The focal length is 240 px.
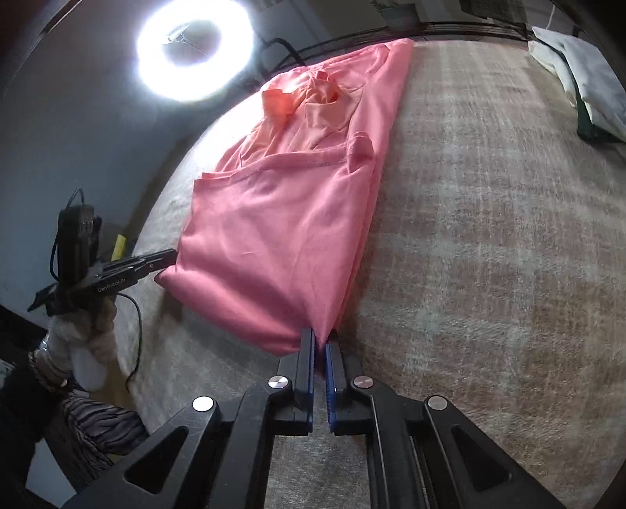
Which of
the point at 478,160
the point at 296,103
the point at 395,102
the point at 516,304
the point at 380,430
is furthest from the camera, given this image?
the point at 296,103

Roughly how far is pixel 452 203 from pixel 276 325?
12.8cm

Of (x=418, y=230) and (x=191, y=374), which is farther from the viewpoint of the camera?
(x=191, y=374)

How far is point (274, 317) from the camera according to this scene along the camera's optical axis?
13.9 cm

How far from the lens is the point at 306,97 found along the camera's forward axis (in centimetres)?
24.6

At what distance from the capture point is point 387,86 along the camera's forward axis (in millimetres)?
174

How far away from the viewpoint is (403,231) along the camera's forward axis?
132mm

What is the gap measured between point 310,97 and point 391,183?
0.17 metres

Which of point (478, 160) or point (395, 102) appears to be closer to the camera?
point (478, 160)

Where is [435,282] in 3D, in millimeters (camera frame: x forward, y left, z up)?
(113, -63, -5)

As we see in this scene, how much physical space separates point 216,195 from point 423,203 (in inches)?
7.78

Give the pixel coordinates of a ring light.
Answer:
(195, 49)

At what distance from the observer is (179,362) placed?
18.6cm

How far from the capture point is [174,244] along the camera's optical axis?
30.2cm

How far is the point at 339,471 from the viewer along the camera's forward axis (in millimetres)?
96

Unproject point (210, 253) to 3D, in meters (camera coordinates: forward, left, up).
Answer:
(0.185, 0.085, 0.015)

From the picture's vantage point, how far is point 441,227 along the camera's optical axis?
122 millimetres

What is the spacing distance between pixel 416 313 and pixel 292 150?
0.575 ft
